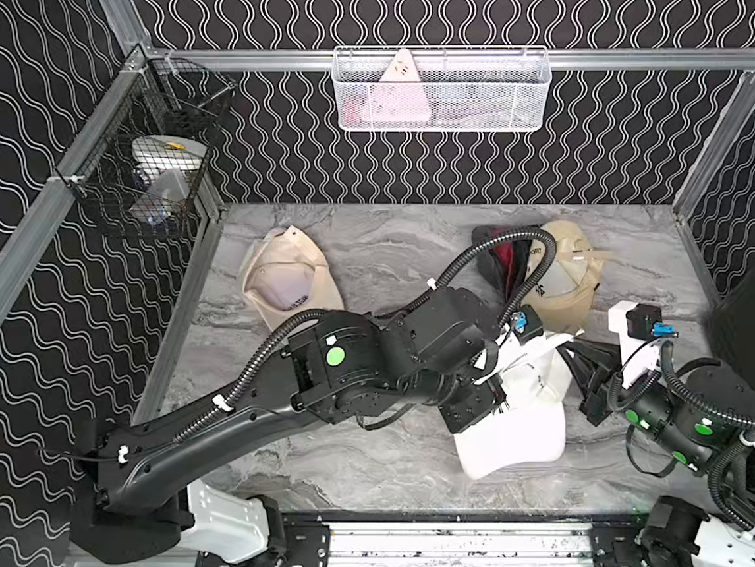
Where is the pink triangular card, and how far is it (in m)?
(392, 103), 0.894 m
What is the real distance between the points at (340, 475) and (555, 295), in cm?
53.5
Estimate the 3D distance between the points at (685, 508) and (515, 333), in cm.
41.8
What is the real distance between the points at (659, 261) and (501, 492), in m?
0.644
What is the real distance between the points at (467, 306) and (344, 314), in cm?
10.9
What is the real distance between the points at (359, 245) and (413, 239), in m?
0.128
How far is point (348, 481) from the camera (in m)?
0.831
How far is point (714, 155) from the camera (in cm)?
111.0
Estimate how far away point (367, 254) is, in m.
1.141
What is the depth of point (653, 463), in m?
0.856
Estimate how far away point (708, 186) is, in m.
1.179
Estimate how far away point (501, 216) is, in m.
1.221
